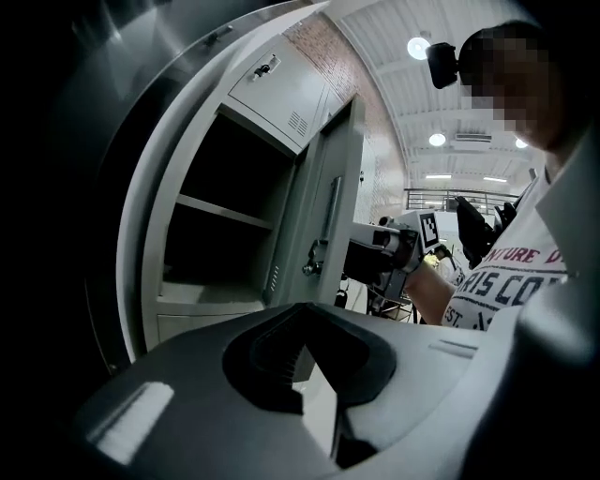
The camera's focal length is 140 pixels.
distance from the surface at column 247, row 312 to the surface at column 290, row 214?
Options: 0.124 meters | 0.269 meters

0.269 meters

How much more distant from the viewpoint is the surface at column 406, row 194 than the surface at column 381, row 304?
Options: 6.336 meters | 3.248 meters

3.248 meters

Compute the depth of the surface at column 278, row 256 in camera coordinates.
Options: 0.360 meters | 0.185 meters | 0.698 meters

0.360 meters

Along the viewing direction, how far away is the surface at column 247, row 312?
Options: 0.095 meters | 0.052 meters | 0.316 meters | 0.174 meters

0.316 meters

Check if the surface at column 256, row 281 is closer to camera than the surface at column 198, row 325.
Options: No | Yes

No

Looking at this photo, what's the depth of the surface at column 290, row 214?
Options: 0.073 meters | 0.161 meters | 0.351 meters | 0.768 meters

0.351 meters

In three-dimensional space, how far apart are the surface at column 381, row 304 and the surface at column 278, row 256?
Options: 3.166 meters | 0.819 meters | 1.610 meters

1.610 meters

